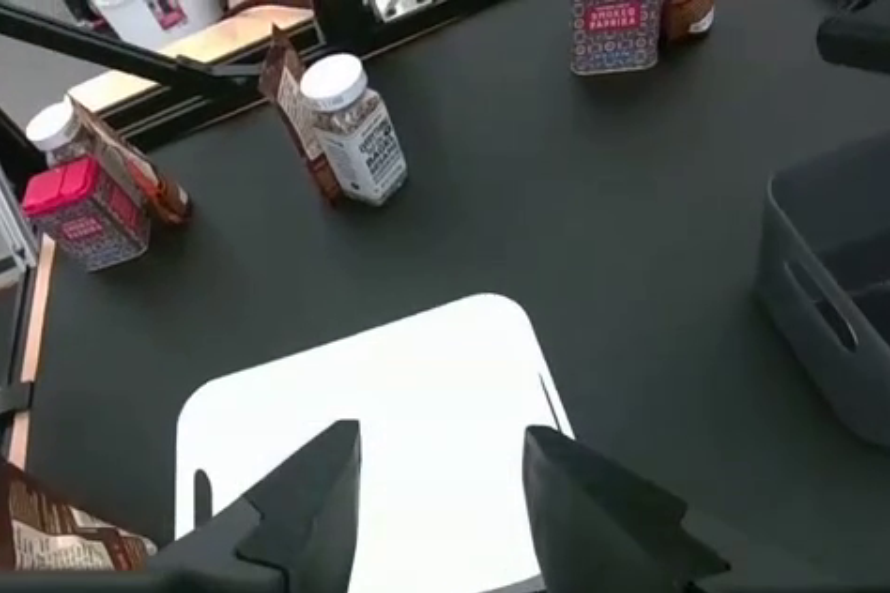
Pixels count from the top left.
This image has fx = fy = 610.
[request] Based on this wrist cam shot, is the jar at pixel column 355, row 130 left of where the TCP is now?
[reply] yep
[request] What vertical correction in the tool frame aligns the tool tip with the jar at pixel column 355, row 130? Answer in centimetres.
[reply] The up/down offset of the jar at pixel column 355, row 130 from the tool axis, in the end effector's frame, is 4.4 centimetres up.
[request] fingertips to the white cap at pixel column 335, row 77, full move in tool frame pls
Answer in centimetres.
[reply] You'd move 4.9 centimetres to the left, 7.8 centimetres up and 35.2 centimetres forward.
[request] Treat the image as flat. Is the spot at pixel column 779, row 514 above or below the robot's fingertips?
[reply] The spot at pixel column 779, row 514 appears below the robot's fingertips in the image.
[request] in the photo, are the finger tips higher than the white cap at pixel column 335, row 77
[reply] Nope.
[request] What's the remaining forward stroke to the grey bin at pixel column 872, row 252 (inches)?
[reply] 9.9 inches in the pointing direction.
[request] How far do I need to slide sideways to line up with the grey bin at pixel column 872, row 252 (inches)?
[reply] I'd say 10.6 inches to the right.
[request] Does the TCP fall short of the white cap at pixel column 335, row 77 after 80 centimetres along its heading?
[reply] nope
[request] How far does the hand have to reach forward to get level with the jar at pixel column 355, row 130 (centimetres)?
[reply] The jar at pixel column 355, row 130: 35.4 centimetres.
